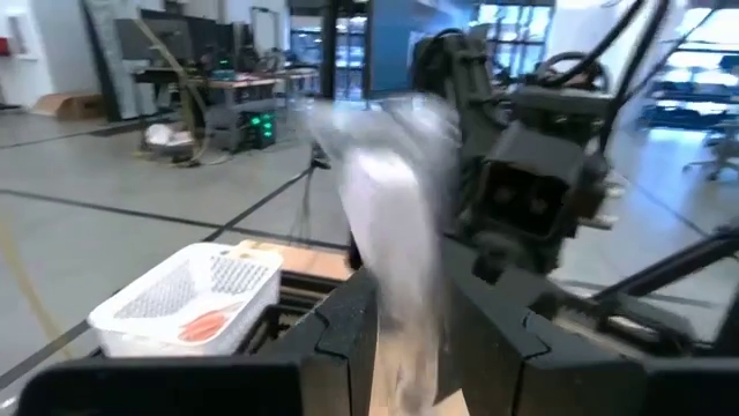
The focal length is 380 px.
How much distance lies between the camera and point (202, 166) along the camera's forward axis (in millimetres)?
3998

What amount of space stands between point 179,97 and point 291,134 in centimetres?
148.7

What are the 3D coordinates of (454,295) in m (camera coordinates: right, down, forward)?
(0.020, 0.021, 0.093)

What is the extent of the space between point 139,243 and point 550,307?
2781 millimetres

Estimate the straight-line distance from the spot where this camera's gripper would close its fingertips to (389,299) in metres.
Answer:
0.011

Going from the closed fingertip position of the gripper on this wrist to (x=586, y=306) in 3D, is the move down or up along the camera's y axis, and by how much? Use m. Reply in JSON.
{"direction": "down", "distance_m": 0.029}

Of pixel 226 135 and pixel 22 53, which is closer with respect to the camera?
pixel 226 135

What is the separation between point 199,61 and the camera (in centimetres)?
416.6

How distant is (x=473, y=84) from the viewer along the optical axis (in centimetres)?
38.0

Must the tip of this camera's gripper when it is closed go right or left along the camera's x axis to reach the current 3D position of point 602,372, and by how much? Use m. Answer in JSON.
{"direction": "right", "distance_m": 0.016}

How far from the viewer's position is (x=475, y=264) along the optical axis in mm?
203

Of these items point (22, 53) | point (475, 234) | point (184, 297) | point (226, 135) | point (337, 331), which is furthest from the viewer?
point (22, 53)

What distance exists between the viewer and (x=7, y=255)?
86.73 inches

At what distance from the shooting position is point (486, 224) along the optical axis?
0.684 feet

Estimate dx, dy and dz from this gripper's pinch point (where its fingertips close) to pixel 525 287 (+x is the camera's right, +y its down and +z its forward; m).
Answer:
(0.062, 0.016, 0.065)

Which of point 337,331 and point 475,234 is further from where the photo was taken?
point 475,234

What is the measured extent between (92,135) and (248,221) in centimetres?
374.2

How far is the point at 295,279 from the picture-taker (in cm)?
58.6

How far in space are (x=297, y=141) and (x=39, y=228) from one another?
311.9 centimetres

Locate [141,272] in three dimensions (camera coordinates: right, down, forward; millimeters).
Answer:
(-1322, 346, 2123)

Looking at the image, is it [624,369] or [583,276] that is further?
[583,276]

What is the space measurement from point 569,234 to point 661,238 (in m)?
3.354

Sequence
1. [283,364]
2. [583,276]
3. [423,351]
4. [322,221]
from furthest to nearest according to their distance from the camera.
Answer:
[322,221] → [583,276] → [423,351] → [283,364]

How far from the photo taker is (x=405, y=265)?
0.099 m

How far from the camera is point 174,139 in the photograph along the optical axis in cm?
414.6

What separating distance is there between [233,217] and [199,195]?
60.8 centimetres

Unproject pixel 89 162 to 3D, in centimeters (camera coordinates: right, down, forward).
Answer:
(-302.7, -52.7, 395.6)
